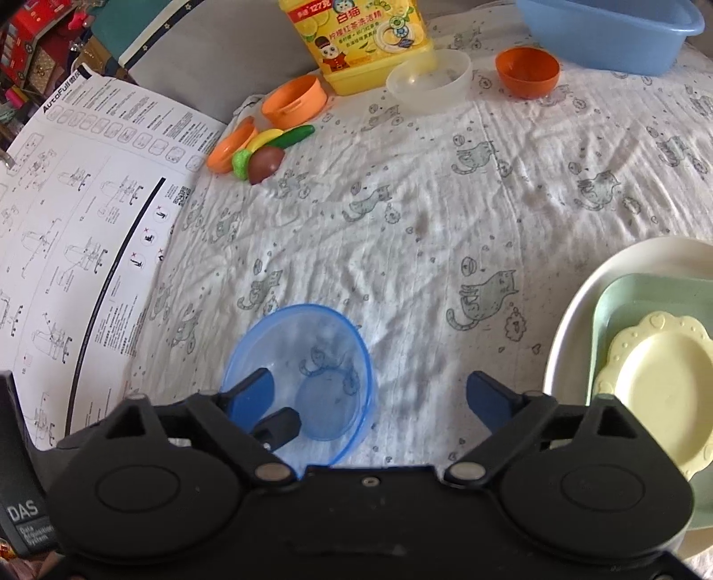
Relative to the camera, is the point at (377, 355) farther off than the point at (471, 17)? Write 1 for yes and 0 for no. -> 0
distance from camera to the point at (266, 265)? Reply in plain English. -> 299 millimetres, roughly.
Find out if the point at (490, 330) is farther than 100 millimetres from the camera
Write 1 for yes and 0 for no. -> 1
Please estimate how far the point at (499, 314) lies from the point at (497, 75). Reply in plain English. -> That's roughly 276 millimetres.
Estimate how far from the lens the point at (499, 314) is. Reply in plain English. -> It's about 192 millimetres away.
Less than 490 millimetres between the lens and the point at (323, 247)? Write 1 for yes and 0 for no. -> 1
